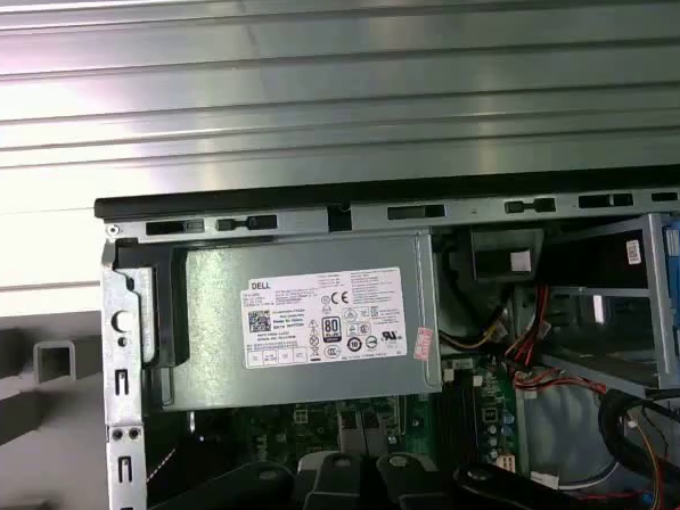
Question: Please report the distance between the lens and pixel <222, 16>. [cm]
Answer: 38.5

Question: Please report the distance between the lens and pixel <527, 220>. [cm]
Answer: 21.4

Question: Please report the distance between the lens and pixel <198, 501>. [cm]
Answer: 9.0

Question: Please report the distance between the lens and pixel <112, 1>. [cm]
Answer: 38.3

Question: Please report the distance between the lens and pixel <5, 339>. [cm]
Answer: 34.2

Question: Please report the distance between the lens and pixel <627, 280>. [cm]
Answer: 24.4

